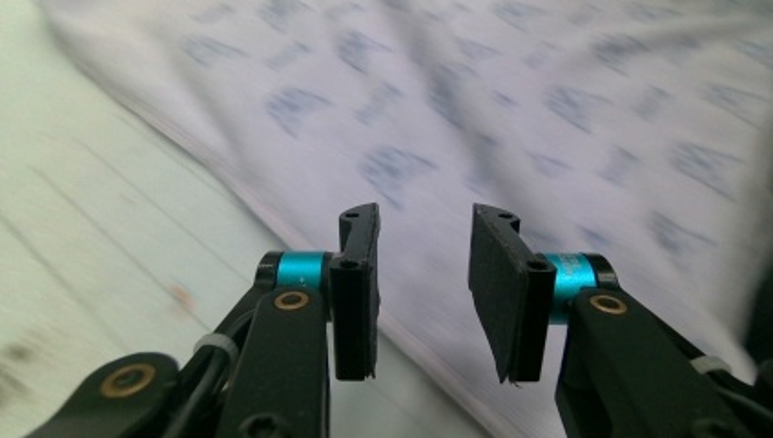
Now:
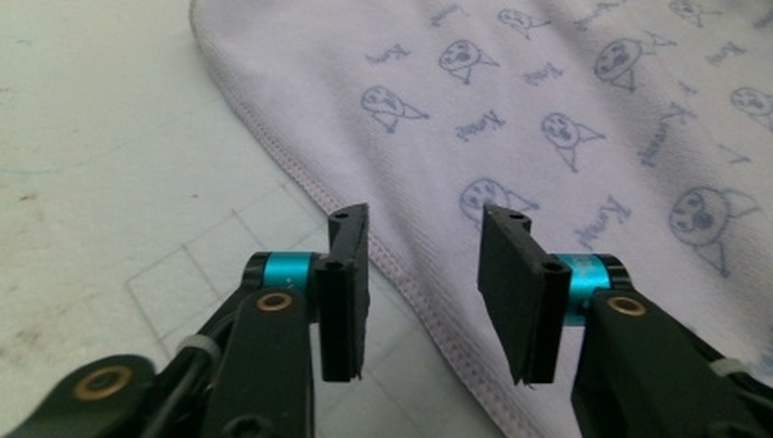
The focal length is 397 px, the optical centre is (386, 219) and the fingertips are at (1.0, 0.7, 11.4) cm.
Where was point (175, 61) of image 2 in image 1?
[28, 39]
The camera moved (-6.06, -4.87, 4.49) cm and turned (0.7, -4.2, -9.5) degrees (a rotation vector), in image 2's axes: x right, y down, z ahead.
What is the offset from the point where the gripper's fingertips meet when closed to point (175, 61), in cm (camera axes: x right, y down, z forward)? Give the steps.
Match in image 1: (28, 39)
Lens distortion: small
With the camera's turn undone = (28, 39) rotated by (-0.7, 4.2, 9.5) degrees = (111, 4)
Disparity in x = 111 - 175 = -64 px
Pixels from centre = 111 - 386 = -275 px
Depth = (focal length × move right - pixels from centre × move ahead) / disparity = (397 × (-6.06) - (-275) × 4.49) / (-64) = (-2405.82 - (-1234.75)) / (-64) = -1171.07 / (-64) = 18.3 cm
Right of the camera = (x - centre x) × depth / focal length = (175 - 386) × 18.3 / 397 = -9.7 cm
Down from the camera = (y - centre y) × depth / focal length = (61 - 219) × 18.3 / 397 = -7.3 cm
From the fingertips = (right, down, depth) - fingertips = (-9.7, -7.3, 18.3) - (1.0, 0.7, 11.4) = (-10.7, -8.0, 6.9) cm
Between the fingers? no
